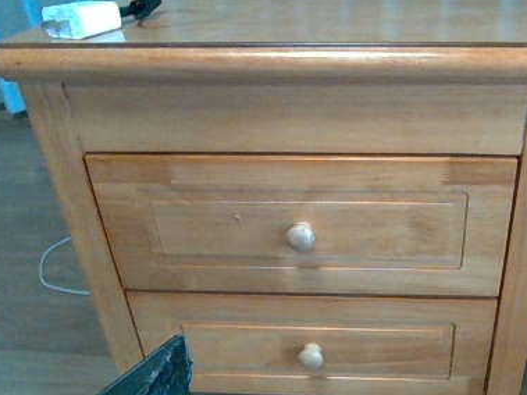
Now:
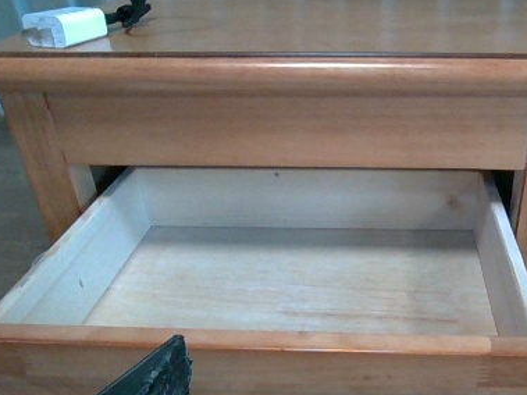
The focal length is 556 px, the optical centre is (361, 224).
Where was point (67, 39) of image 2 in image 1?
[84, 31]
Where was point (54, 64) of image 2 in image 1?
[72, 54]
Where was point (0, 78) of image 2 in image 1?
[22, 68]
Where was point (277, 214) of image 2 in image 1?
hidden
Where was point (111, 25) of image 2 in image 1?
[125, 18]
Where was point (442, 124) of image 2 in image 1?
[442, 111]
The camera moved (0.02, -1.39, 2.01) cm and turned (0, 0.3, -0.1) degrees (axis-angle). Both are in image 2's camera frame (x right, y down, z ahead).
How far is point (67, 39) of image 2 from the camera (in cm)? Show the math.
In image 1: (84, 31)
Lens distortion: small
With the camera's turn undone = (84, 31) rotated by (0, -0.3, 0.1) degrees = (81, 30)
Parallax in x = 81 − 67 = 14 px
Pixels from centre = 81 − 361 = -280 px
Depth = (focal length × move right − pixels from centre × move ahead) ÷ parallax = (556 × 0.02 − (-280) × 2.01) ÷ 14 = (11.12 − (-562.8)) ÷ 14 = 573.92 ÷ 14 = 41.0 cm
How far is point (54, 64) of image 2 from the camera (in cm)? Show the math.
In image 1: (72, 54)
Lens distortion: small
With the camera's turn undone = (72, 54) rotated by (0, -0.3, 0.1) degrees = (69, 53)
Parallax in x = 69 − 54 = 15 px
Pixels from centre = 69 − 361 = -292 px
Depth = (focal length × move right − pixels from centre × move ahead) ÷ parallax = (556 × 0.02 − (-292) × 2.01) ÷ 15 = (11.12 − (-586.92)) ÷ 15 = 598.04 ÷ 15 = 39.9 cm
